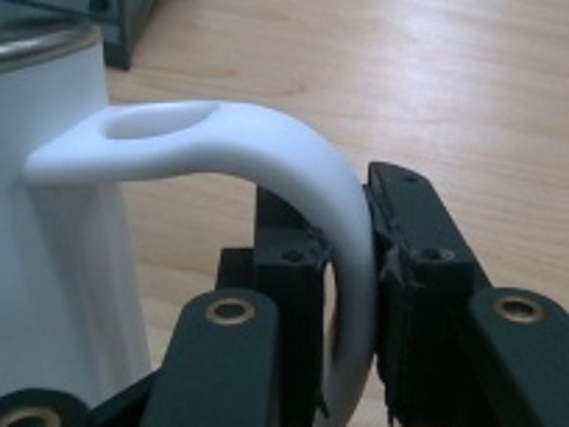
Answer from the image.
- I'd like the distance from the camera to the surface at (34,171).
- 8.5 cm.
- Find the distance between the surface at (185,71) and the camera.
- 27.1 cm.
- Give the depth of the surface at (414,233) relative to the camera.
- 8.3 cm.
- Camera-to-surface at (514,238) range?
- 22.0 cm.
- Between the surface at (322,182) and the surface at (525,193), which is nearer the lens?
- The surface at (322,182).
- 50 cm — is the surface at (193,269) closer than that to the camera? Answer yes or no.
- Yes.
- Any idea how far the surface at (414,233) is from the surface at (322,182)?
- 1.4 cm.
